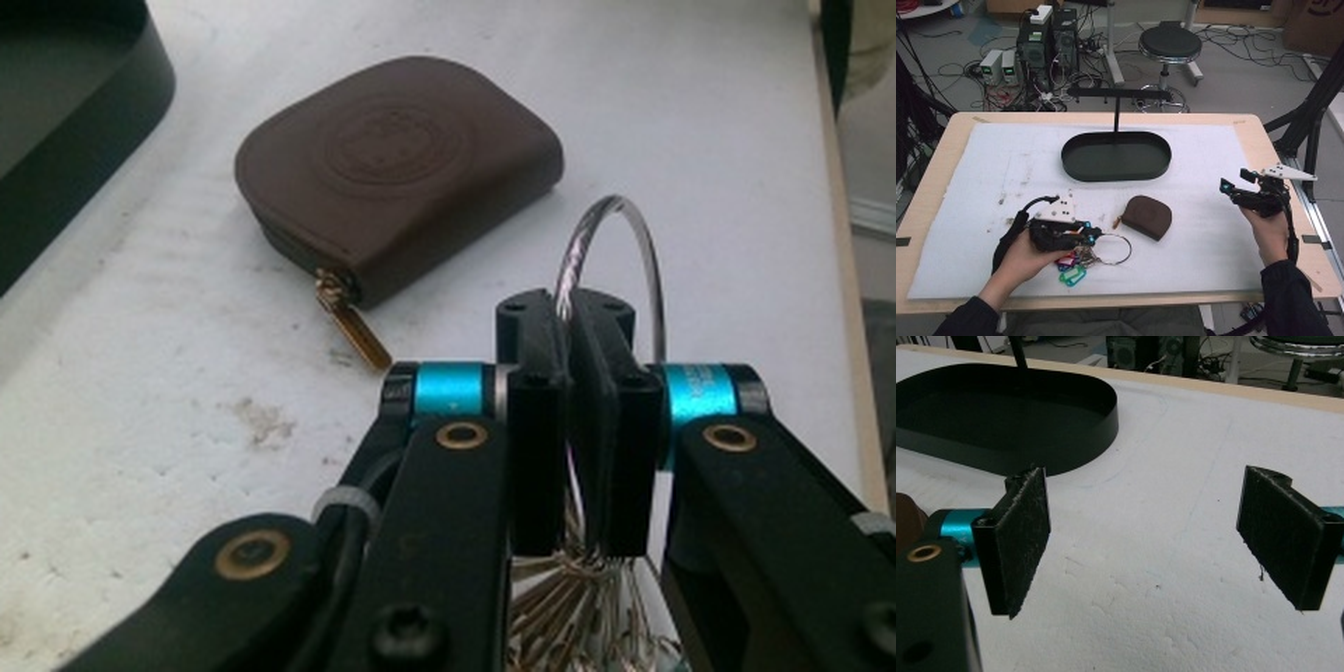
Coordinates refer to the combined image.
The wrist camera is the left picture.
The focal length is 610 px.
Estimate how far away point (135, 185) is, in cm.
24.1
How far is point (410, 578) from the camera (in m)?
0.053
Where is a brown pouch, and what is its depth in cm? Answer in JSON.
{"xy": [396, 169], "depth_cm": 21.2}
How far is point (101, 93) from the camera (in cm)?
23.1
